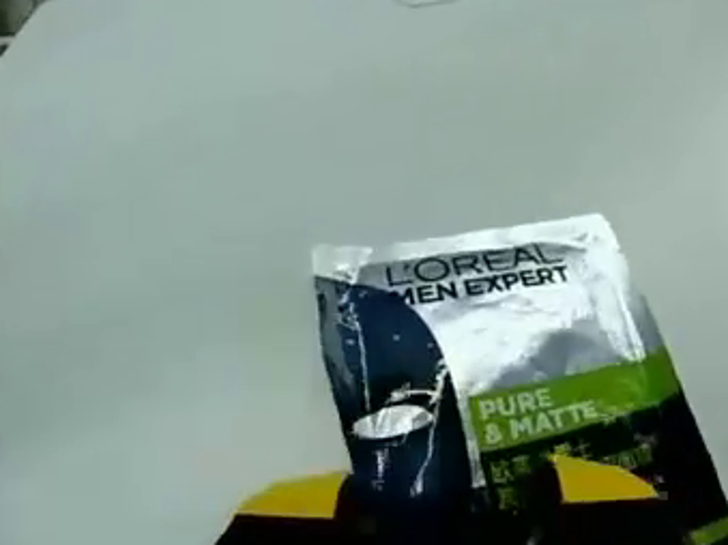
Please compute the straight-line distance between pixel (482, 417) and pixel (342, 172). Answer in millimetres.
126 mm
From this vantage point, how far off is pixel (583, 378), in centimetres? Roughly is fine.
14 cm
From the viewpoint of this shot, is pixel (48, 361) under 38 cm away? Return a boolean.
true
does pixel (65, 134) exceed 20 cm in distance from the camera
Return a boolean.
true
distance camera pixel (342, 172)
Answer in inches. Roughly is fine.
8 in
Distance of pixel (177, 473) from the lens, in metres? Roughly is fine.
0.13 m
